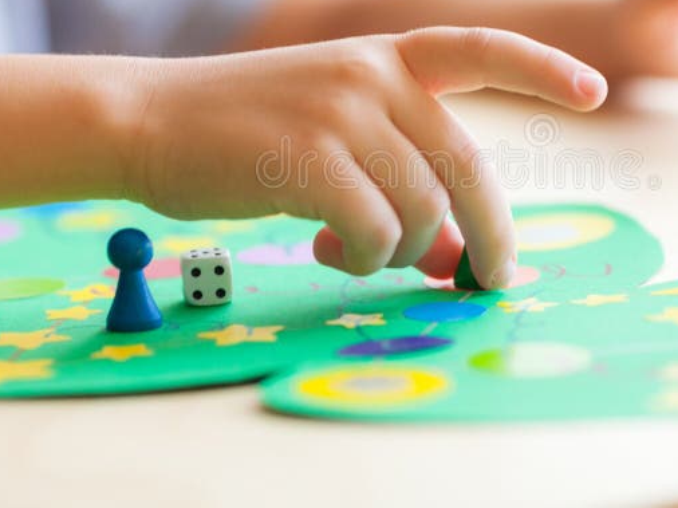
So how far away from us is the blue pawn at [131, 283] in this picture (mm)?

480 millimetres

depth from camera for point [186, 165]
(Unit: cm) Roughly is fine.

49 centimetres

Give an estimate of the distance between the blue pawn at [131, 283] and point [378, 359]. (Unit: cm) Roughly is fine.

7 centimetres

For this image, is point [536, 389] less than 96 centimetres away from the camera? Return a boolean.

True

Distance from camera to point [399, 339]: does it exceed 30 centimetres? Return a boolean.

True

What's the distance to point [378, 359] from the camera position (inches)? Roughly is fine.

18 inches

